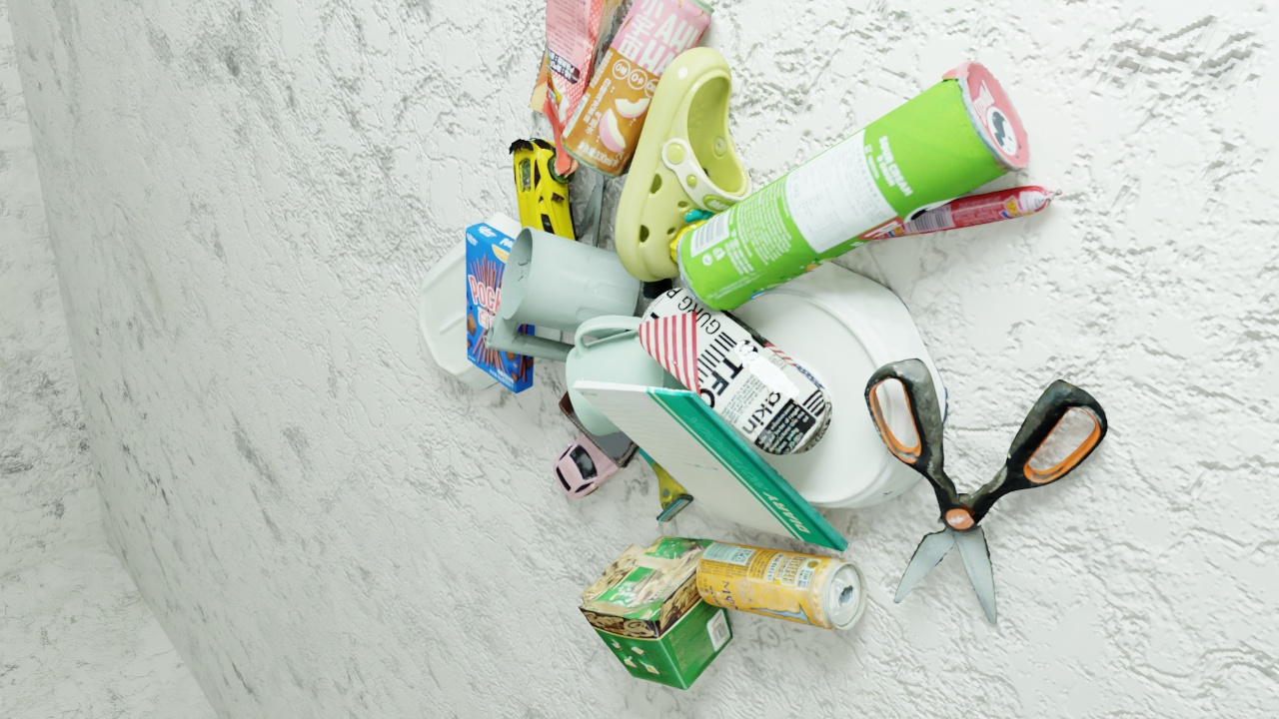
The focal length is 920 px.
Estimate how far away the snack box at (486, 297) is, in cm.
92.4
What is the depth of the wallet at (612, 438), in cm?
87.0
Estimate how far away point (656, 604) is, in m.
0.83
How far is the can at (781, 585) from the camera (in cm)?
78.7
